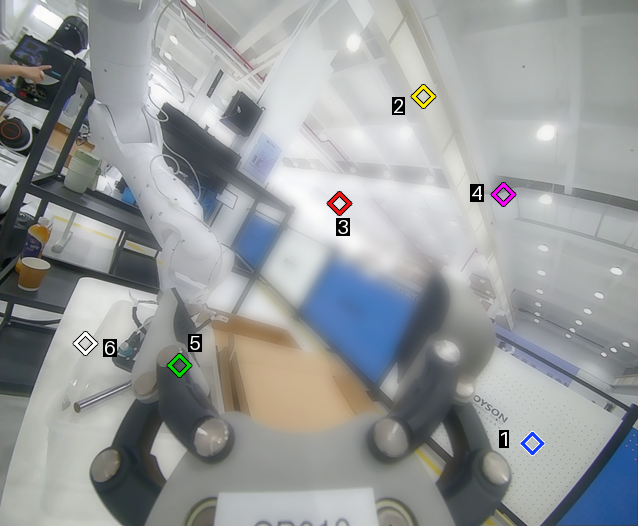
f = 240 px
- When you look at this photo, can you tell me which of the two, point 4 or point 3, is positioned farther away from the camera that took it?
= point 3
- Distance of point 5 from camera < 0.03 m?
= no
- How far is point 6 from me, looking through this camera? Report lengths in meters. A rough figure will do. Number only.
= 0.4
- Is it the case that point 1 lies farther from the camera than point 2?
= no
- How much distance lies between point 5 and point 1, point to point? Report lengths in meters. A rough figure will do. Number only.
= 2.1
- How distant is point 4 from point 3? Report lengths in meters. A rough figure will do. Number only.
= 3.5
